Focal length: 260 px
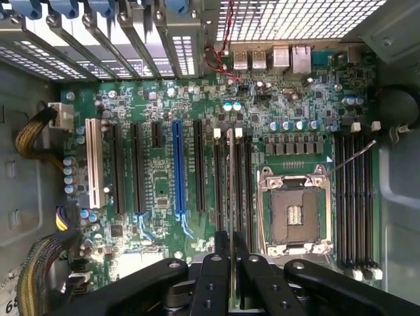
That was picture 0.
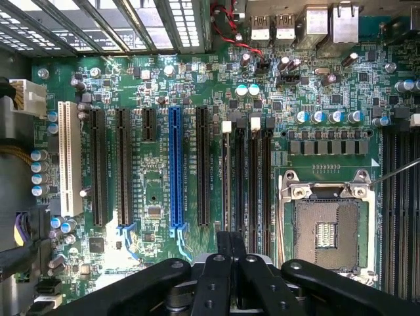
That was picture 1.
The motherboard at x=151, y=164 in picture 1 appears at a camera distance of 0.204 metres.
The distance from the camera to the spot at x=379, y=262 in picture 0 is 0.266 metres.
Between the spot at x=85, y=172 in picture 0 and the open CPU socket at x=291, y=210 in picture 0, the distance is 0.212 metres.
